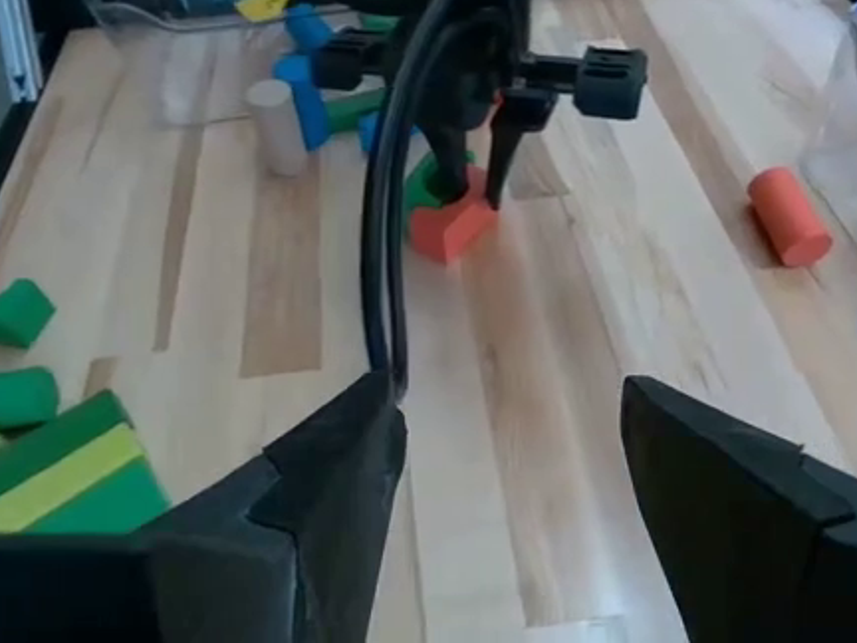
If the camera photo were rotated 360 degrees, which side of the red block at (445, 229) would the orange bar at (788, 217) appear on: right or left?
=> right
Which way should the camera turn, left or right, for the orange bar to still be visible after whatever is at the centre of the current view has left the frame?
=> right
